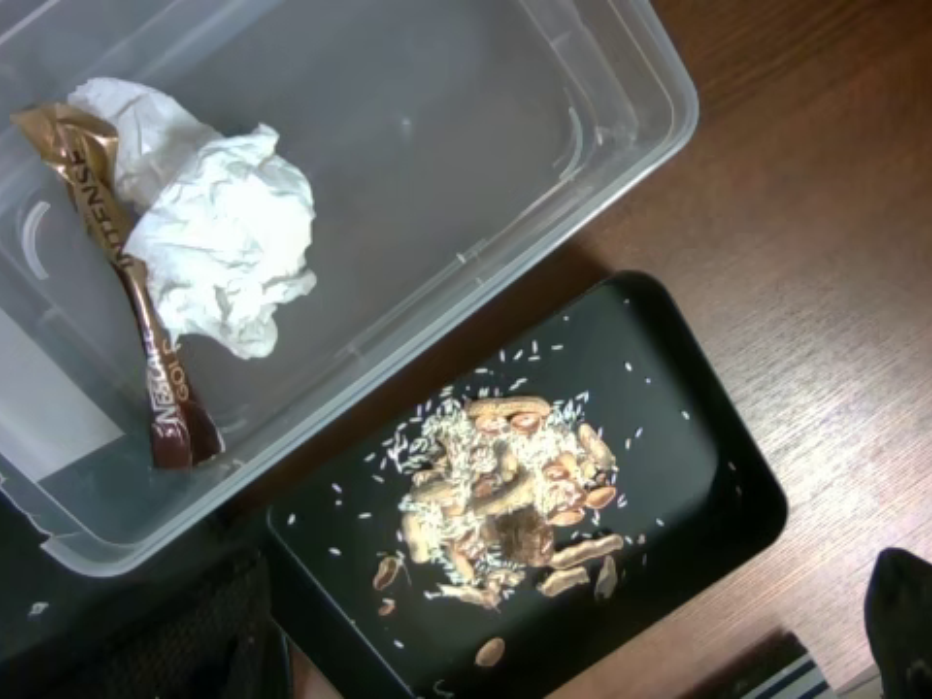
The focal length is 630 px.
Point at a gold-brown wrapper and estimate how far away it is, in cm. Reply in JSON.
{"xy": [70, 136], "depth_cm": 27.0}
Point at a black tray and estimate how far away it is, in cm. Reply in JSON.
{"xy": [696, 482], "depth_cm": 39.8}
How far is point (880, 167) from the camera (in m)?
0.39
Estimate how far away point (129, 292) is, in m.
0.28
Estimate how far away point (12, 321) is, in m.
0.30
